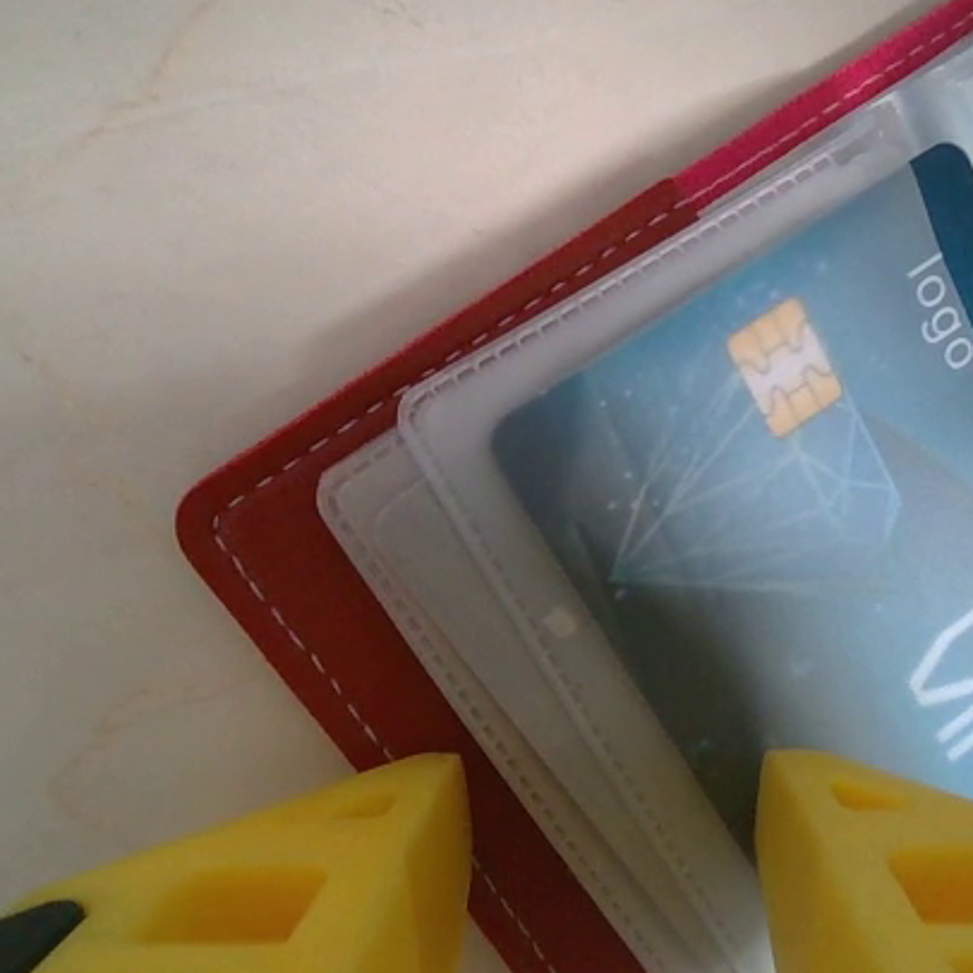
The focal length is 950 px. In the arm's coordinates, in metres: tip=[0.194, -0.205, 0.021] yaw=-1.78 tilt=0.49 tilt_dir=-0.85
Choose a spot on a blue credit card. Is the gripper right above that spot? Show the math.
Blue credit card: pixel (837, 523)
Going straight down, the gripper lands at: (613, 797)
Gap right in the picture ~ 0.021 m
Gap up in the picture ~ 0.028 m
Picture right, in the arm's axes = (cos(yaw), sin(yaw)) = (cos(-1.78), sin(-1.78)) = (-0.208, -0.978)
Picture up, in the arm's axes = (-sin(yaw), cos(yaw)) = (0.978, -0.208)
Move = gap right * picture right + gap up * picture up = 0.021 * (-0.208, -0.978) + 0.028 * (0.978, -0.208) = (0.023, -0.026) m
Goal = tip + move = (0.194, -0.205) + (0.023, -0.026) = (0.217, -0.231) m
Length of the move = sqrt(0.023**2 + (-0.026)**2) = 0.035 m
Lined up (within 0.02 m)? 0.035 >= 0.02, so no
